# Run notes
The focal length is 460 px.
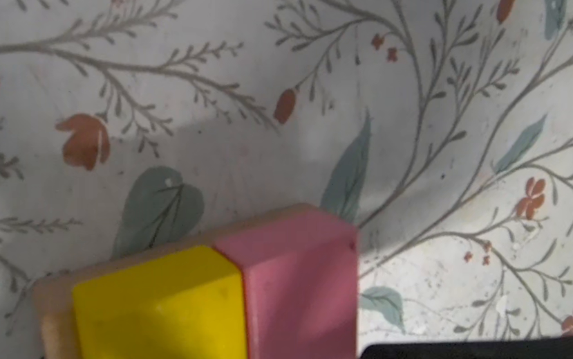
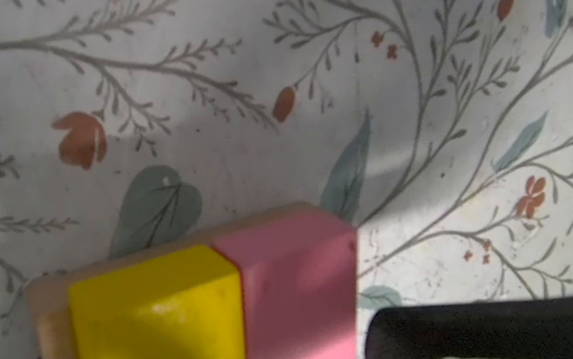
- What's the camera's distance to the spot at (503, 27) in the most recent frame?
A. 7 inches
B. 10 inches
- A
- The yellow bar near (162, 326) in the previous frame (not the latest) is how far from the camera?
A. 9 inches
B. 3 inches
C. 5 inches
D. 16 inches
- B
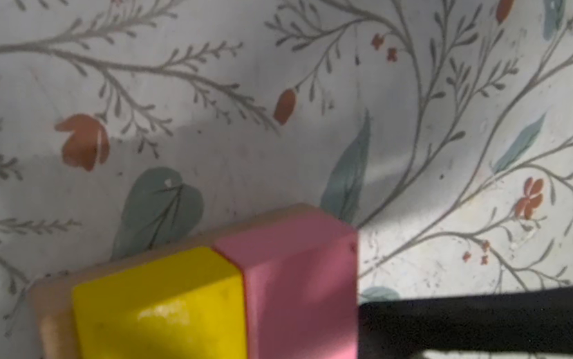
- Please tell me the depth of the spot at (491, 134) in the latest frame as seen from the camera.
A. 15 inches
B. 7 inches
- B
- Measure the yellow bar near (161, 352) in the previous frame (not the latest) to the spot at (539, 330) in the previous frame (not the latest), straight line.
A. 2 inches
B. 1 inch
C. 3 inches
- C
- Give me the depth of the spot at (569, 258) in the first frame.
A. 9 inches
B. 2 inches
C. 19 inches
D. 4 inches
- A
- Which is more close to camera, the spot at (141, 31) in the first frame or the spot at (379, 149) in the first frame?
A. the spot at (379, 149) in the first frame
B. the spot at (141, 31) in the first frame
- B
